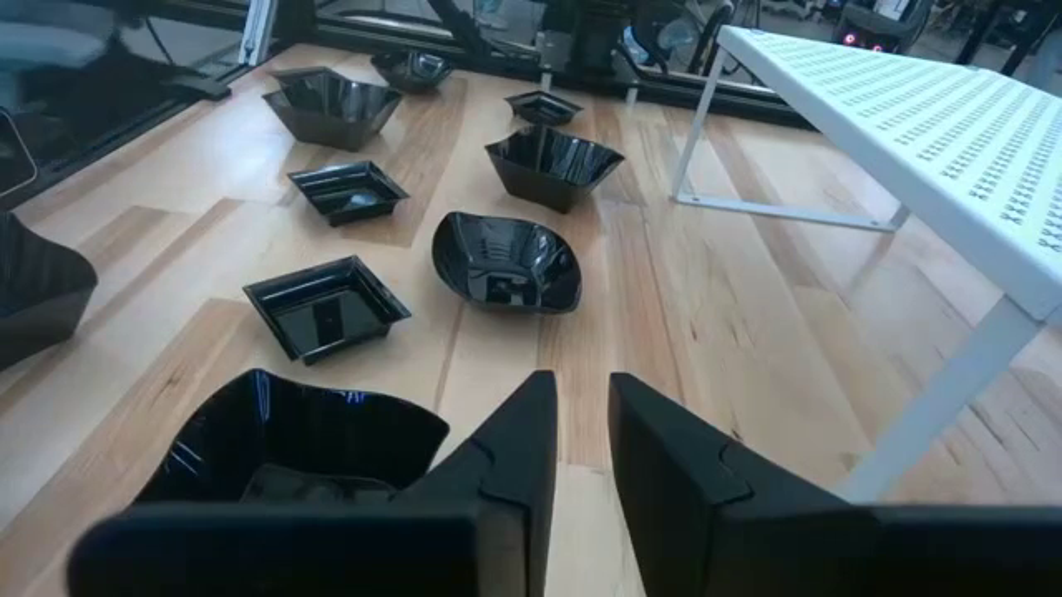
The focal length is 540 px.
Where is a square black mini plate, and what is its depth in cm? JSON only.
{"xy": [352, 193], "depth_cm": 37.9}
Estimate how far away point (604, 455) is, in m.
0.245
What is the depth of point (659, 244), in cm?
40.1
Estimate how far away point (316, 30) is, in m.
0.657
